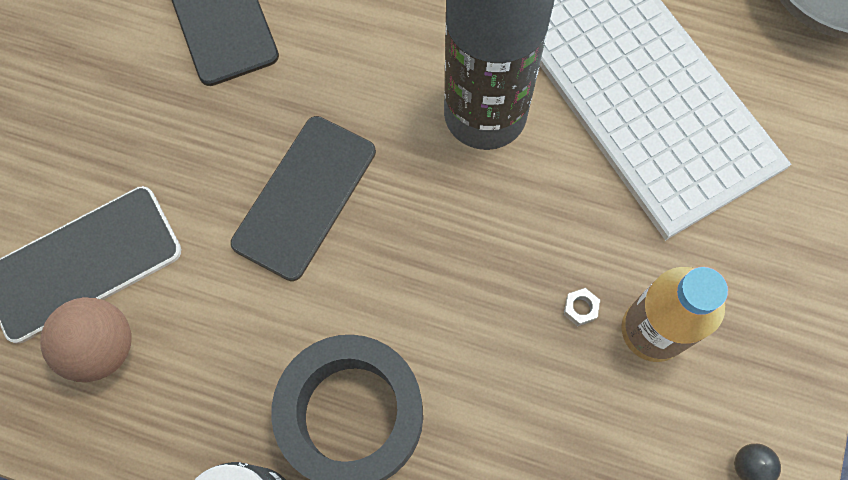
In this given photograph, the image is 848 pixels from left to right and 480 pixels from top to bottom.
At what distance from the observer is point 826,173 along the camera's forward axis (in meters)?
0.710

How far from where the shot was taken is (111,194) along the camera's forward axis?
0.714 meters

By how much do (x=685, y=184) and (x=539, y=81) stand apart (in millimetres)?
162

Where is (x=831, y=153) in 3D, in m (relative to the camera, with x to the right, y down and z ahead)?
(0.361, -0.077, 0.716)

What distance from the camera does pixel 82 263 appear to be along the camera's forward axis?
686mm

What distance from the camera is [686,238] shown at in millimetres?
694

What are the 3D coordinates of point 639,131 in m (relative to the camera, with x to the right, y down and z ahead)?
(0.189, -0.095, 0.707)

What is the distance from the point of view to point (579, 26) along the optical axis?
2.434 ft

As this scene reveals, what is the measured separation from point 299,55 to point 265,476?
0.389m

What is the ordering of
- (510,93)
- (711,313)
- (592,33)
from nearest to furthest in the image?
(711,313)
(510,93)
(592,33)

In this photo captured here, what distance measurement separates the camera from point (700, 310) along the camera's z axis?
1.772ft

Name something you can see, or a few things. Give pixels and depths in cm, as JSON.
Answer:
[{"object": "phone", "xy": [84, 261], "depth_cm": 68.7}, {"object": "nut", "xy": [588, 299], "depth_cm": 66.9}]

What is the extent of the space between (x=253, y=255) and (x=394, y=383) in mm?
172

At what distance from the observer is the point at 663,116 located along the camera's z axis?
71.1cm

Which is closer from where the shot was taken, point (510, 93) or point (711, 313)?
point (711, 313)

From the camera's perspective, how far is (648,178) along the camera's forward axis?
693 mm

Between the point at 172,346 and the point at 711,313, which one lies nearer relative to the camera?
the point at 711,313

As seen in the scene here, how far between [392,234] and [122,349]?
0.237 meters
